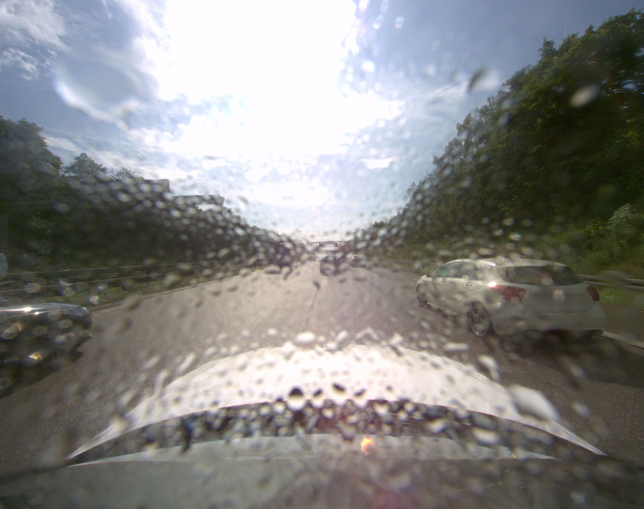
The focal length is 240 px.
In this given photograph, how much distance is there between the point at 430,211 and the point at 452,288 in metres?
29.2

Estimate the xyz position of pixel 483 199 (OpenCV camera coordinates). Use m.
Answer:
(14.52, -4.87, 22.33)

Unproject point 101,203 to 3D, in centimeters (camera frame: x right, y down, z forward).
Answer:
(-1925, -417, 2067)

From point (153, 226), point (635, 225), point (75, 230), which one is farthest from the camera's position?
point (153, 226)

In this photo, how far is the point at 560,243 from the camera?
1350cm

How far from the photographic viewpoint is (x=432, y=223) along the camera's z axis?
3357 cm

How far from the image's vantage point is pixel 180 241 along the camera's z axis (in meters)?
57.7

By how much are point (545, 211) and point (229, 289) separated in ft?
70.1

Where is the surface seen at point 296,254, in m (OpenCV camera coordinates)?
(-3.22, 0.10, 25.85)

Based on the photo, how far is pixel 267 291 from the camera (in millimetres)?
10288

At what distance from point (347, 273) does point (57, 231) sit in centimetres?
4208

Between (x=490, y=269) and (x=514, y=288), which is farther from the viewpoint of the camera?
(x=490, y=269)

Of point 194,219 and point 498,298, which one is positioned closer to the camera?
point 498,298

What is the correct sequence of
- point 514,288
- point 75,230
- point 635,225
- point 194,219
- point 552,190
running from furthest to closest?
point 194,219, point 75,230, point 552,190, point 635,225, point 514,288

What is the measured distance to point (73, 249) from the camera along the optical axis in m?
34.1

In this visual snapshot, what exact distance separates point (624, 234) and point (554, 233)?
178 inches

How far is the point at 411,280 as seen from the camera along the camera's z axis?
13.6m

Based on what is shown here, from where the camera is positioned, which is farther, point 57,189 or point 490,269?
point 57,189

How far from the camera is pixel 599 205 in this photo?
1298cm

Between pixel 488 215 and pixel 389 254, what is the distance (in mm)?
24902

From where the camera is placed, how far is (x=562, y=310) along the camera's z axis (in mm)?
3200

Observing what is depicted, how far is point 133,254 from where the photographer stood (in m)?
43.1

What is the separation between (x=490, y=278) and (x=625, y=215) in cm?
1327
